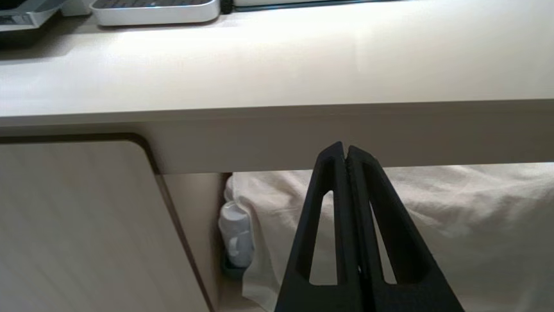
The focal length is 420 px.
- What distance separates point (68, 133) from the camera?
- 51 centimetres.
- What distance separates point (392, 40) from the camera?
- 56 centimetres.
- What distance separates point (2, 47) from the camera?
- 63 centimetres.
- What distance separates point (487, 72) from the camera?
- 48 centimetres.
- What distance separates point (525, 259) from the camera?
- 74 centimetres.
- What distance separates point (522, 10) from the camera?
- 61 centimetres.
